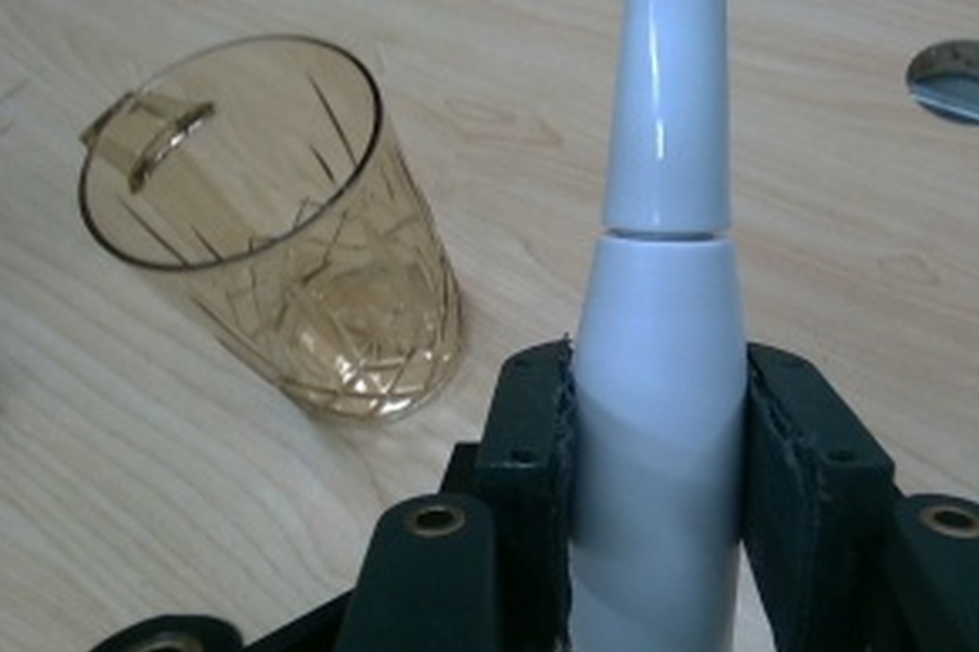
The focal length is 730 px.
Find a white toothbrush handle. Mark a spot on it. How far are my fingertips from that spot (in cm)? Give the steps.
Where the fingertips would meet: pixel (648, 398), depth ≈ 11.2 cm
White toothbrush handle: pixel (657, 441), depth ≈ 8.7 cm
Ahead = object depth - fingertip depth = 8.7 - 11.2 = -2.5 cm
Right of the fingertips ≈ -0.1 cm
Down from the fingertips ≈ 0.4 cm
Total distance = √(ahead² + right² + down²) = √((-2.5)² + (-0.1)² + 0.4²) = 2.5 cm
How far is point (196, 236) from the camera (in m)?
0.221
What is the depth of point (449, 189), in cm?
29.9
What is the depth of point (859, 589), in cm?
7.5
